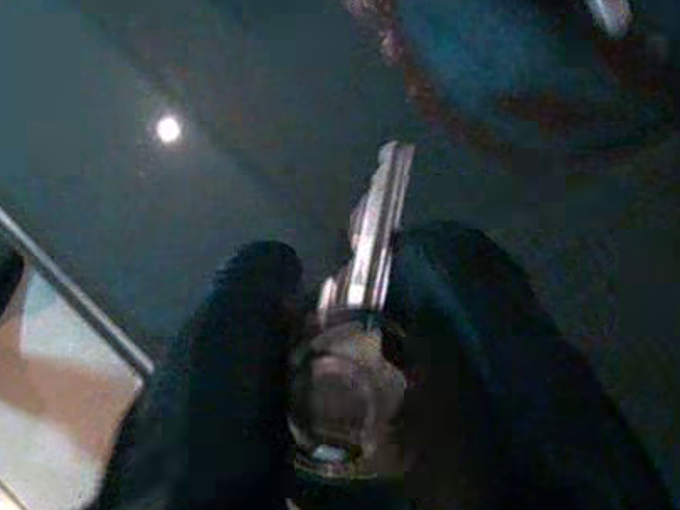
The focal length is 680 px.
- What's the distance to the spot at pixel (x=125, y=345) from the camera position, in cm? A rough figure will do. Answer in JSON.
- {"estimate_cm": 12}
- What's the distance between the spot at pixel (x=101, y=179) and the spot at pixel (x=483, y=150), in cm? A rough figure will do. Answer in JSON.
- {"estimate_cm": 7}
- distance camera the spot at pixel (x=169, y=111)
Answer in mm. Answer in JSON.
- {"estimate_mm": 132}
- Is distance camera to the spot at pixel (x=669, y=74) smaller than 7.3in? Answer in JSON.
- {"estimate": true}
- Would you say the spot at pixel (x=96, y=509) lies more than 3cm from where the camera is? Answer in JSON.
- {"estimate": true}
